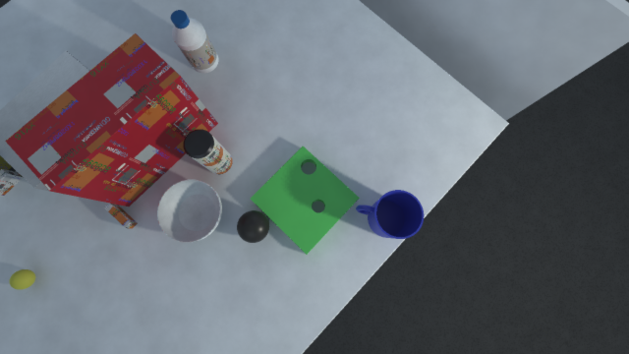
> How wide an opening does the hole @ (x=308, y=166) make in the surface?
roughly 3 cm
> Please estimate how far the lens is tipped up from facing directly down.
roughly 12 degrees
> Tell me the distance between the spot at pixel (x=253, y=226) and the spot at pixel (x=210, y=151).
roughly 15 cm
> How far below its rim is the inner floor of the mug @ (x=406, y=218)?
roughly 10 cm
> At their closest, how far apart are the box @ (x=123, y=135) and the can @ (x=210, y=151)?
roughly 4 cm
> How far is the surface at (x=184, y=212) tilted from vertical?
roughly 89 degrees
